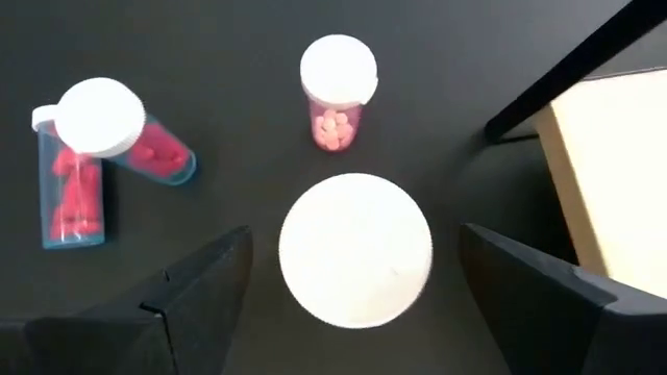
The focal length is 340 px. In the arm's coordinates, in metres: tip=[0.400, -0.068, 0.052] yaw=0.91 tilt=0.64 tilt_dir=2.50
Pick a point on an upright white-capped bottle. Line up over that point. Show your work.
Upright white-capped bottle: pixel (354, 250)
Spot straight below the gripper: (364, 244)
Error right in the picture ~ -0.003 m
Error up in the picture ~ -0.002 m
Picture right, in the arm's axes = (cos(yaw), sin(yaw)) = (cos(0.91), sin(0.91)) = (0.614, 0.790)
Picture up, in the arm's axes = (-sin(yaw), cos(yaw)) = (-0.790, 0.614)
Move = error right * picture right + error up * picture up = -0.003 * (0.614, 0.790) + (-0.002) * (-0.790, 0.614) = (0.000, -0.004) m
Goal = tip + move = (0.400, -0.068) + (0.000, -0.004) = (0.400, -0.072) m
Length of the move = sqrt(0.000**2 + (-0.004)**2) = 0.004 m
Lined up already (within 0.02 m)? 0.004 < 0.02, so yes
